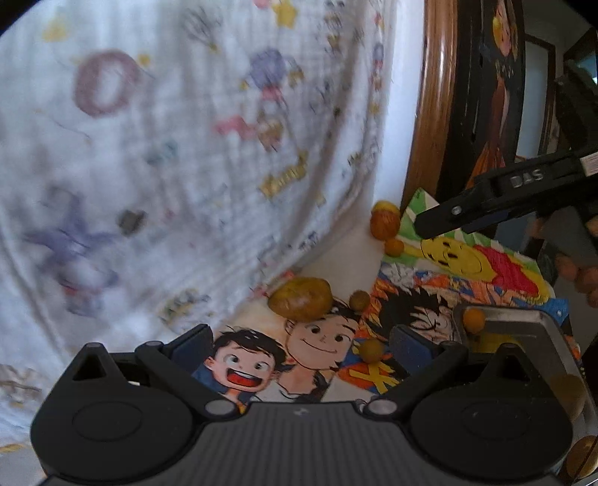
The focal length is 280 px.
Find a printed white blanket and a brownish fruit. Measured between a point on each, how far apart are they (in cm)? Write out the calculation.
Printed white blanket: pixel (181, 147), depth ≈ 14.1 cm
Brownish fruit: pixel (304, 299), depth ≈ 29.8 cm
Gap across the image ≈ 13.0 cm
Depth gap = 29.8 − 14.1 = 15.7 cm
Straight-line distance = √(gap across the image² + depth gap²) = √(13.0² + 15.7²) = 20.4 cm
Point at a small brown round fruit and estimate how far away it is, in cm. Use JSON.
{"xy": [370, 350], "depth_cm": 26.0}
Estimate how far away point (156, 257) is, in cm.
15.2
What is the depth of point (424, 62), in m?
0.44
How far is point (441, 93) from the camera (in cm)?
45.3
